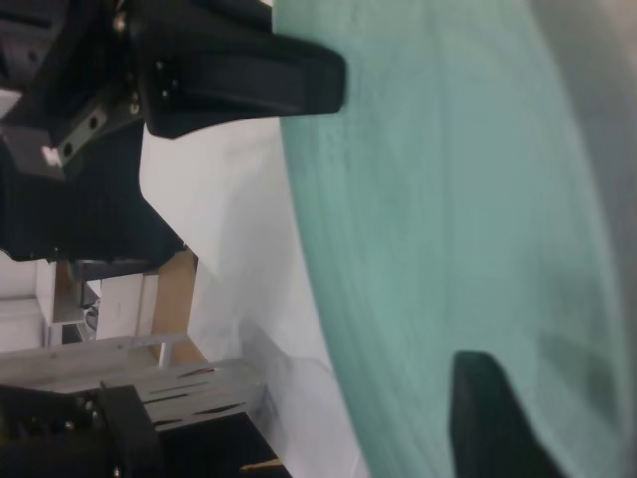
### When you look at this photo, can you tell me which of the two, pixel (74, 362) or pixel (120, 403), is positioned farther away from the camera that took it?
Seen from the camera, of pixel (74, 362) and pixel (120, 403) the further one is pixel (74, 362).

### What distance separates pixel (271, 382) from the camera?
From where the picture was taken, pixel (271, 382) is about 1.24 m away.

### Seen from the camera, which is farther off, pixel (222, 393) or pixel (311, 391)?
Checking pixel (222, 393) against pixel (311, 391), the farther from the camera turns out to be pixel (222, 393).

### So how far is pixel (74, 362) from pixel (120, 403)?
The actual distance between pixel (74, 362) and pixel (120, 403) is close to 1.02 m.

